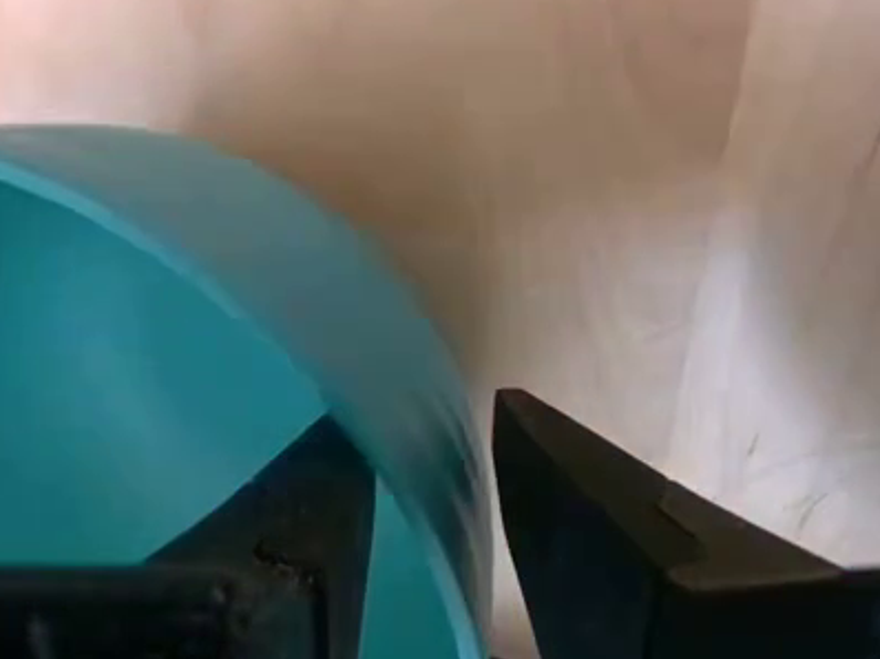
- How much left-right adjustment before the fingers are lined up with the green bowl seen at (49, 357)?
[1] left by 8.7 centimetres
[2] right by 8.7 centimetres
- [1]
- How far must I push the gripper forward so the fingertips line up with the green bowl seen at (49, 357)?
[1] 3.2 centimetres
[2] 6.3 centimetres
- [2]
